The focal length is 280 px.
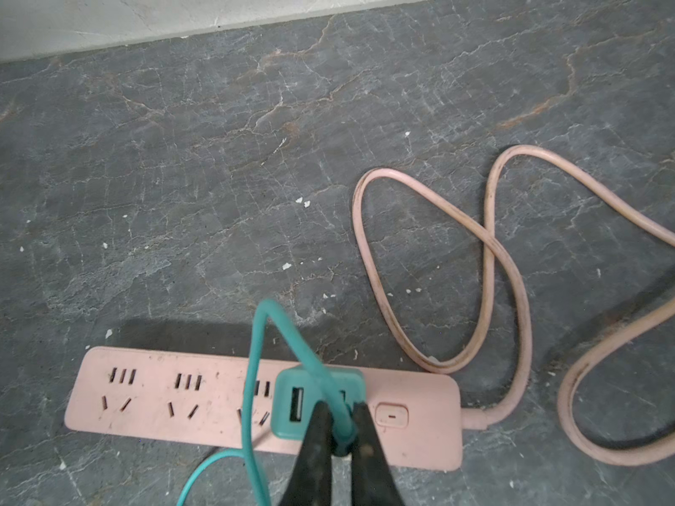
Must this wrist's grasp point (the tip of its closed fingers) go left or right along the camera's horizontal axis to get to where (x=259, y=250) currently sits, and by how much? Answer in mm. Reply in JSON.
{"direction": "left", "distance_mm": 65}

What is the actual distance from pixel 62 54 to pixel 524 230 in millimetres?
496

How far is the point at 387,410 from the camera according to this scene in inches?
6.18

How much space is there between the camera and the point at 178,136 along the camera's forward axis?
27.1cm

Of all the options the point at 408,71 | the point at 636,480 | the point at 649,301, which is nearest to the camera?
the point at 636,480

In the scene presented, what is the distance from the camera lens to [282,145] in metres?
0.258

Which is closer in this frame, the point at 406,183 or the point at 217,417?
the point at 217,417

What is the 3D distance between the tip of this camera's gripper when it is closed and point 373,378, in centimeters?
7.3

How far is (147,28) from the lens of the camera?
32.5 cm

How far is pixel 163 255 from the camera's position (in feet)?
0.760

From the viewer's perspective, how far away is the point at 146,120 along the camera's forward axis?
280mm

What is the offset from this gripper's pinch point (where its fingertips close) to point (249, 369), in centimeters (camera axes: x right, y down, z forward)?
(-5.2, 0.9, 6.3)

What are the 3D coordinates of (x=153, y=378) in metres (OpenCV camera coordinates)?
(-0.111, 0.070, 0.174)

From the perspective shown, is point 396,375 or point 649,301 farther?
point 649,301

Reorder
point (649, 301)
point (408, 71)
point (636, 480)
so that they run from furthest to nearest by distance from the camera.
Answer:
point (408, 71)
point (649, 301)
point (636, 480)

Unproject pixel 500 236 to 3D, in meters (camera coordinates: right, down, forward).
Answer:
(0.126, -0.012, 0.214)

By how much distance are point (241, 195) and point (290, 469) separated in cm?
19.2

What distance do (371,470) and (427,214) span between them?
18.8 cm

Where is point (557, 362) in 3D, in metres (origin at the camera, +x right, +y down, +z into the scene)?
(0.147, 0.068, 0.184)

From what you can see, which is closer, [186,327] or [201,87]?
[186,327]

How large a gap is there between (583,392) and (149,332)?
0.300 metres

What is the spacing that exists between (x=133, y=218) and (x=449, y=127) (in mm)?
283

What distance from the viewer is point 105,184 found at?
25.9 cm

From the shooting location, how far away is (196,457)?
0.184m

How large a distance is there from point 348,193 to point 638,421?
0.238 metres

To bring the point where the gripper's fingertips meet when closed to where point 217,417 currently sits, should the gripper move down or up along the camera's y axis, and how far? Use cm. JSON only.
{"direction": "down", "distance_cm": 3.7}

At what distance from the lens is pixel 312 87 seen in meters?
0.279
